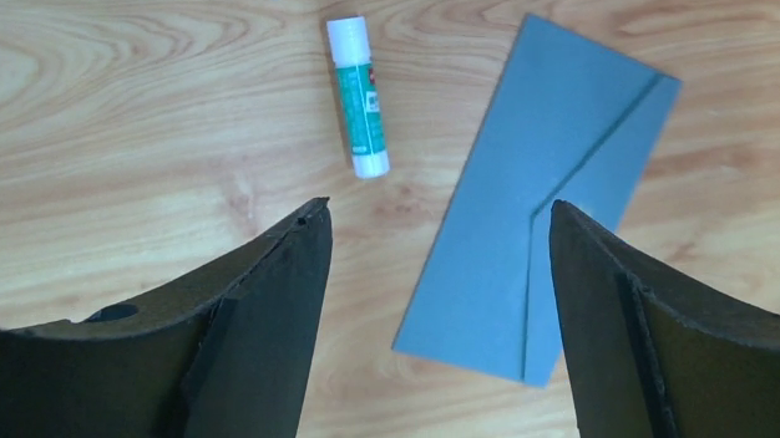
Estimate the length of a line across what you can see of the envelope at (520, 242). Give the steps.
Physical size ≈ 21.9 cm
Edges: (467, 367), (605, 47)
Size in the image = √((605 − 467)² + (367 − 47)²) = 348 px
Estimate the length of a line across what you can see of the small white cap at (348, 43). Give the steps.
Physical size ≈ 2.3 cm
Edges: (345, 19), (352, 65)
Size in the image = √((352 − 345)² + (65 − 19)²) = 47 px
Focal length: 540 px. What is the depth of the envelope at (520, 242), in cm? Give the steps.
Distance from the camera = focal length × physical size / size in the image = 540 × 21.9 / 348 = 34.0 cm
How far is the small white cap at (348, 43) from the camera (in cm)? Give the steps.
Distance from the camera = focal length × physical size / size in the image = 540 × 2.3 / 47 = 26.4 cm
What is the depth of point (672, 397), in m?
0.071
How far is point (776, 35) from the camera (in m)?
0.342
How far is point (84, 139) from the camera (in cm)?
27.5
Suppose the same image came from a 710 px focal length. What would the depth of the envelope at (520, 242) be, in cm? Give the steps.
Distance from the camera = focal length × physical size / size in the image = 710 × 21.9 / 348 = 44.7 cm
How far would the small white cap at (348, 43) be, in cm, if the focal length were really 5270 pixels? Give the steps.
Distance from the camera = focal length × physical size / size in the image = 5270 × 2.3 / 47 = 257.9 cm
